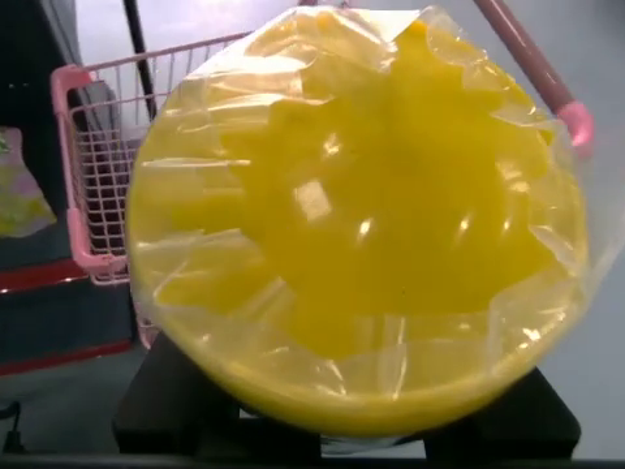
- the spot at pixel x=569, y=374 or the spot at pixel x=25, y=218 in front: The spot at pixel x=25, y=218.
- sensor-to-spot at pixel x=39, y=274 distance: 26.3 inches.
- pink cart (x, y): x=93, y=170
